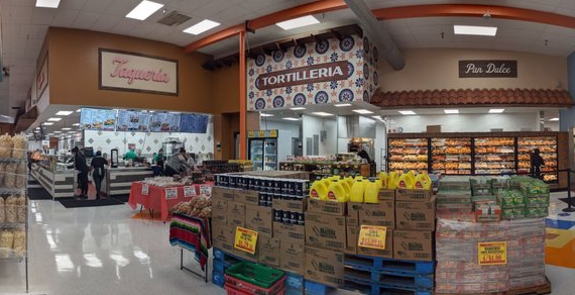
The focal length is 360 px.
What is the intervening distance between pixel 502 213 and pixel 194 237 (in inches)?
129

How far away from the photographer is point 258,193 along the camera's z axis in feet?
12.1

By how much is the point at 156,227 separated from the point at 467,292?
17.5 ft

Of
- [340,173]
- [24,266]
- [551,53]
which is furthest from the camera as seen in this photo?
[551,53]

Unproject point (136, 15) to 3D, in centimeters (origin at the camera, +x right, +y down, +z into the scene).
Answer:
(-387, -338, 937)

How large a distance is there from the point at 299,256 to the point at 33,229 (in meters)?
5.87

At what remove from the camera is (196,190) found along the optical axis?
299 inches

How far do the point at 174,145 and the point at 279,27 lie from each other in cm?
592

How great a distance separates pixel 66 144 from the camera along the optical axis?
20362 millimetres

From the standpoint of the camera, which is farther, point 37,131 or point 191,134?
point 37,131

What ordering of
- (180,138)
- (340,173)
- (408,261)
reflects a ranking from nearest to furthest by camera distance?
1. (408,261)
2. (340,173)
3. (180,138)

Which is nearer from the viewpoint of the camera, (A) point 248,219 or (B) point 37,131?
(A) point 248,219

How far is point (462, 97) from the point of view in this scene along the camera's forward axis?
408 inches

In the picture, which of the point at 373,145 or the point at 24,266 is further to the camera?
the point at 373,145

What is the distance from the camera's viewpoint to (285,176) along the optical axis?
4.38 metres

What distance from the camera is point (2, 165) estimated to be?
12.9 feet

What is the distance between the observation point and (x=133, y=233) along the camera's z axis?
6.31m

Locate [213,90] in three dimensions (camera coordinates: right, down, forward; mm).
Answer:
(-2720, -2091, 13380)

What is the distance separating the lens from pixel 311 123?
12.6 meters

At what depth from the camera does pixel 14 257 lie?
12.4 feet

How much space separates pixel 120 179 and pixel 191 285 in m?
8.53

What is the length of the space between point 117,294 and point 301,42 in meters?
8.56

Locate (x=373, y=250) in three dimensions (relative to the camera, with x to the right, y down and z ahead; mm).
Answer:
(788, 936, 3331)
